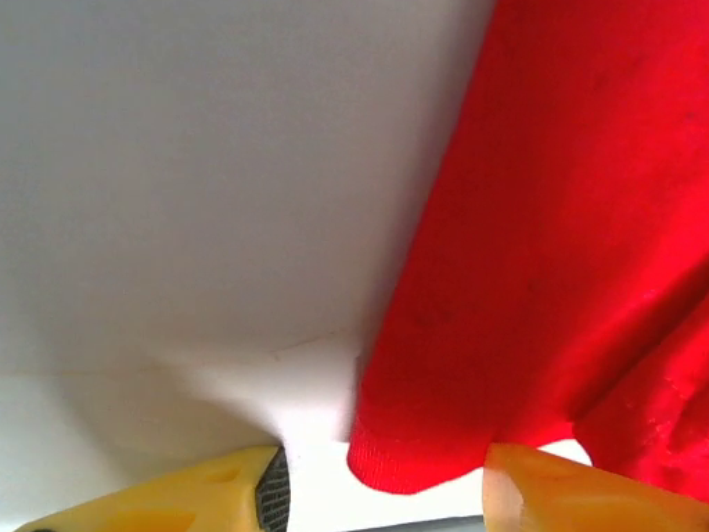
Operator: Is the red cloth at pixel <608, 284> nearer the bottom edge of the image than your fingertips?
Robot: no
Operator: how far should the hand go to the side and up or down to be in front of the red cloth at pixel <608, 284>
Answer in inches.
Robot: right: 1.4 inches / up: 1.3 inches
